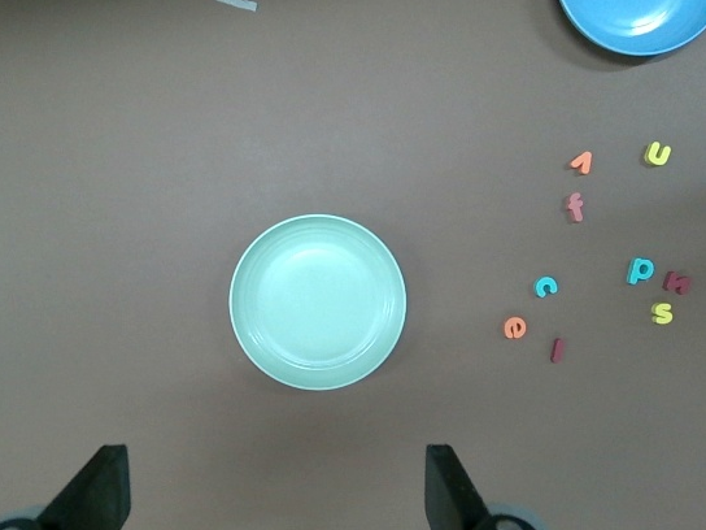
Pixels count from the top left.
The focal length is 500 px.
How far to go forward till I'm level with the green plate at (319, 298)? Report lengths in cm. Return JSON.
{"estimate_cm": 41.6}

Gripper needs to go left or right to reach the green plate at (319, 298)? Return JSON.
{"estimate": "right"}

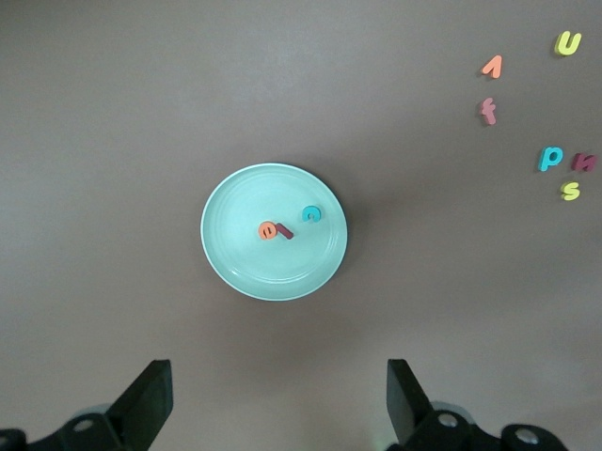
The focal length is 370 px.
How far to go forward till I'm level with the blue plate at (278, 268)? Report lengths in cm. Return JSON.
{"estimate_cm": 36.1}

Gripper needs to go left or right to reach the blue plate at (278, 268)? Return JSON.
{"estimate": "left"}

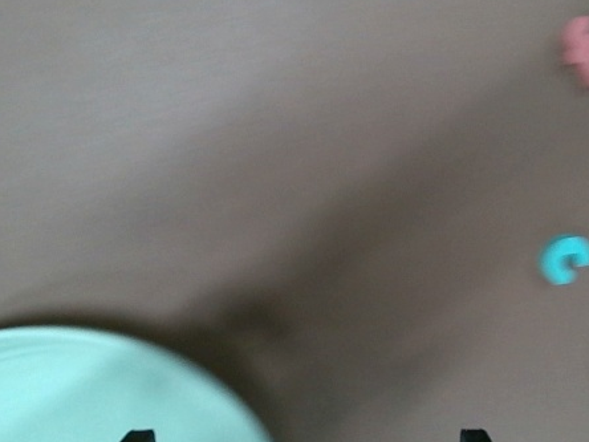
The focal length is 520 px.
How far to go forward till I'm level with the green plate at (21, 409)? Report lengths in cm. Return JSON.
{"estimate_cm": 5.7}

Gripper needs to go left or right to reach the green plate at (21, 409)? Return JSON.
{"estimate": "left"}

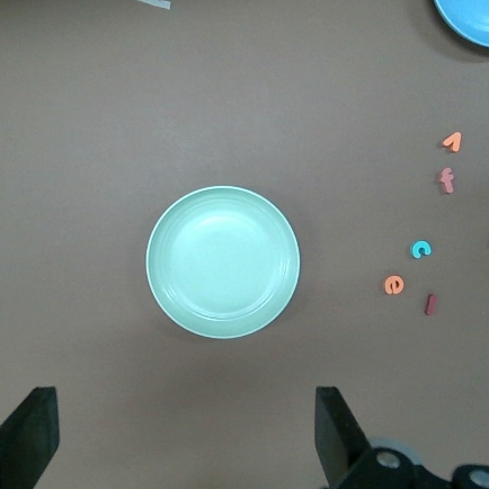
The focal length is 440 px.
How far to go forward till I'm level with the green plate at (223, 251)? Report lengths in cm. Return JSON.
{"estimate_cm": 41.7}

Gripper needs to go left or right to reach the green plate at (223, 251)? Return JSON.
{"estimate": "right"}

